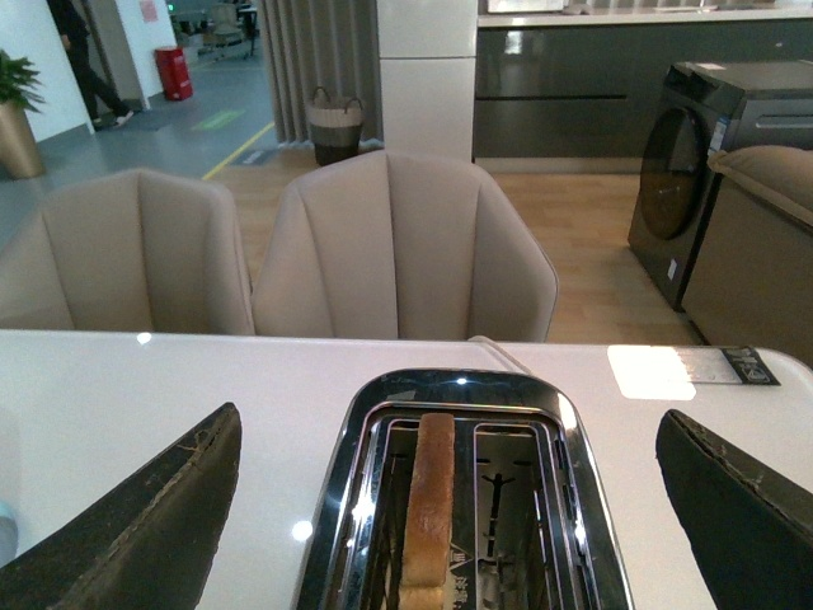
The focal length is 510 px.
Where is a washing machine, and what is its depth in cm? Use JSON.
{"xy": [712, 179], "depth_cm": 172.3}
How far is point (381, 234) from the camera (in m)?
0.865
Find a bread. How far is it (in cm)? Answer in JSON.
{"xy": [428, 503], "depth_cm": 20.9}
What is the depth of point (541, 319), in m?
0.837
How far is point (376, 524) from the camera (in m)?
0.259
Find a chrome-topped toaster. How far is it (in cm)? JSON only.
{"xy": [461, 395], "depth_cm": 32.4}
